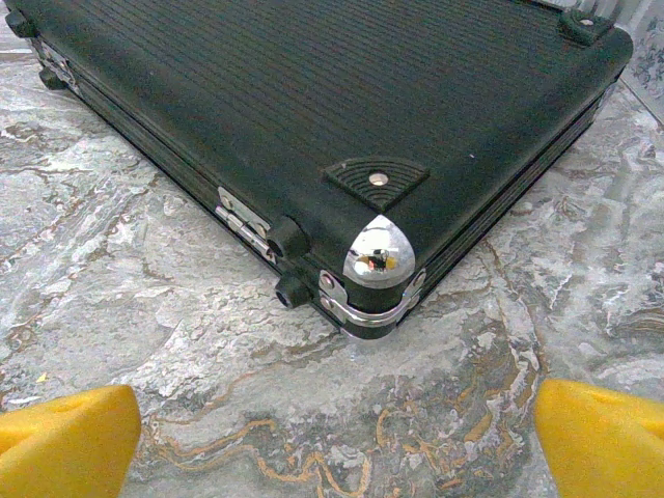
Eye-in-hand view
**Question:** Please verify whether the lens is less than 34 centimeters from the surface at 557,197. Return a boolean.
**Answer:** true

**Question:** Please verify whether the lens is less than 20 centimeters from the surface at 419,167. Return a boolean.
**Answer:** true

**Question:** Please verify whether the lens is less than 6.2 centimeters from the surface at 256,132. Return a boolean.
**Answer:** false

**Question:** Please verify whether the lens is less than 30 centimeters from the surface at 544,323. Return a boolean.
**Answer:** true

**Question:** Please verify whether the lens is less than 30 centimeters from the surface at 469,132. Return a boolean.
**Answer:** true

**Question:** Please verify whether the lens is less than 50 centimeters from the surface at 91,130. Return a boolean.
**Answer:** true

